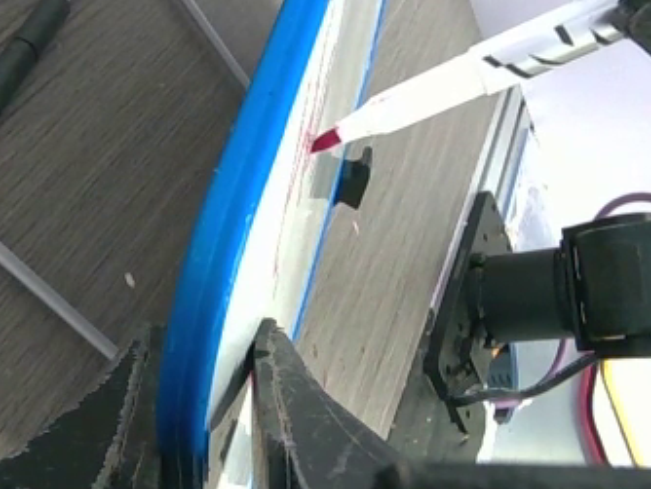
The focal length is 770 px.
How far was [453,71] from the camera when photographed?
0.490 ft

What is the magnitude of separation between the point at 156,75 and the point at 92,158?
55 millimetres

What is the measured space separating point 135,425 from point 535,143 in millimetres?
775

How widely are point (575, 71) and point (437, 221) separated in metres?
0.32

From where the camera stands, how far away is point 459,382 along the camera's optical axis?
504 millimetres

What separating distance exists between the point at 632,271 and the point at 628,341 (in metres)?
0.05

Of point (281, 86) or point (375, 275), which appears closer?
point (281, 86)

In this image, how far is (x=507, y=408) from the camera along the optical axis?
2.003ft

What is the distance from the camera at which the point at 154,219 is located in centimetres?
28.1

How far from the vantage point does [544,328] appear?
20.76 inches

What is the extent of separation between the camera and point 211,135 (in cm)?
32.1

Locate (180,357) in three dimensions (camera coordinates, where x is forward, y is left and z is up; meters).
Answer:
(0.098, 0.019, -0.015)

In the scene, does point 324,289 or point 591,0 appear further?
point 324,289

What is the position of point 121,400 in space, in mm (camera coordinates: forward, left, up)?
(100, 27, -21)

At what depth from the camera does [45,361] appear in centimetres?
22.6

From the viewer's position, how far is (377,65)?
48.8cm

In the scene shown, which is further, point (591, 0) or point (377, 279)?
point (377, 279)

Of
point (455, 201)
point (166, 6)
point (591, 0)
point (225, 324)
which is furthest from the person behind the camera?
point (455, 201)

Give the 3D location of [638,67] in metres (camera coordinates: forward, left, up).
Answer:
(0.756, -0.289, 0.166)

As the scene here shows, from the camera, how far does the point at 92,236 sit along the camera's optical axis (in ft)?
0.82

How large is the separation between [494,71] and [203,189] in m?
0.18

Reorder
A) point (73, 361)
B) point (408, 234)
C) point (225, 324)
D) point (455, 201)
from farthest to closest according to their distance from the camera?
1. point (455, 201)
2. point (408, 234)
3. point (73, 361)
4. point (225, 324)

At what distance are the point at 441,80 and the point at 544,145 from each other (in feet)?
2.34
